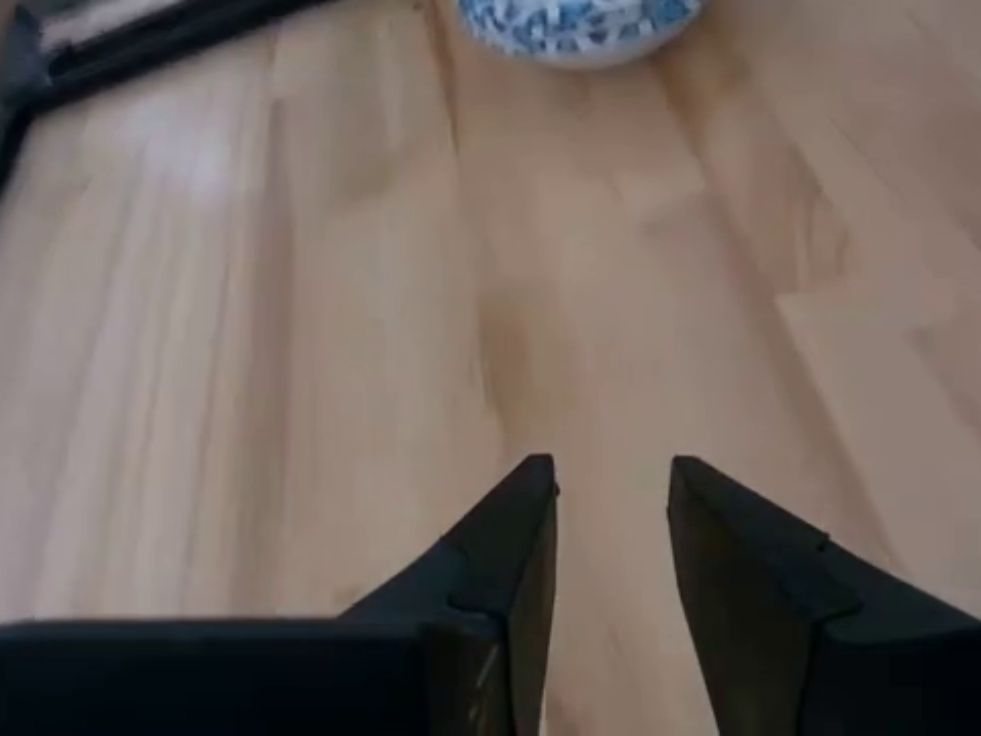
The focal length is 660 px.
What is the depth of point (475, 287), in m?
0.362
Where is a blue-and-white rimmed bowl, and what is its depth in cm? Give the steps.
Pixel: (577, 33)
Opposite edges: (473, 34), (677, 34)
Apparent size = 677 - 473 = 204 px
Actual size ≈ 12.5 cm
Distance from the camera = focal length · actual size / apparent size = 660 · 12.5 / 204 = 40.4 cm
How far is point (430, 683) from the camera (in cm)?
3.6
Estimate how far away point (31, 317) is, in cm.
45.8
